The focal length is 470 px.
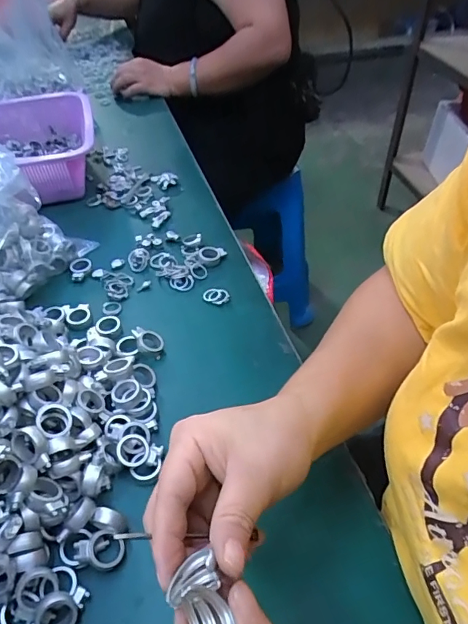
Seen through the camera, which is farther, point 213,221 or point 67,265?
point 213,221

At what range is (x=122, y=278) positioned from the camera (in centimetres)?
54.0

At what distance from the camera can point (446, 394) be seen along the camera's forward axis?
246mm

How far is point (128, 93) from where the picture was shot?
84.3cm

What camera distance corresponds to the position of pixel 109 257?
561 millimetres

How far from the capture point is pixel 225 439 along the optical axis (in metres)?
0.247

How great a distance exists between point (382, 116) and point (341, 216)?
1.868 feet

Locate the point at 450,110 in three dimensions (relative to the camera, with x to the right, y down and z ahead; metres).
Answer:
(0.634, -0.587, 1.458)

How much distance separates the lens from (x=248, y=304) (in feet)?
1.676

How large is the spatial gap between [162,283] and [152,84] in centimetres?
48.2

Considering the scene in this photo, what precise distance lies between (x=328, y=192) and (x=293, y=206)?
0.698 m

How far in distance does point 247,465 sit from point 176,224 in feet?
1.370

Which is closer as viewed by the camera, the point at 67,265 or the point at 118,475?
the point at 118,475

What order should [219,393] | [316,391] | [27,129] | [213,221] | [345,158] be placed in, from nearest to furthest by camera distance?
1. [316,391]
2. [219,393]
3. [213,221]
4. [27,129]
5. [345,158]

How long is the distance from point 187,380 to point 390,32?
8.609 ft

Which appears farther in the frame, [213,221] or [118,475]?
[213,221]

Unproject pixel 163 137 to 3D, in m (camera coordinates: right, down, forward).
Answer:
(-0.112, -0.273, 0.754)

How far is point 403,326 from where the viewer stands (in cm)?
34.6

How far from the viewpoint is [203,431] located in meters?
0.250

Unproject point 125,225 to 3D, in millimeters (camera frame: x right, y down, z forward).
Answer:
(-141, -111, 611)

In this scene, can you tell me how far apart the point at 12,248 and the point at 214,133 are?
0.510 metres

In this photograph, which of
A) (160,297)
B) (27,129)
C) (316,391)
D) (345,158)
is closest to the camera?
(316,391)

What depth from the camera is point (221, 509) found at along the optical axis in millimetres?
225
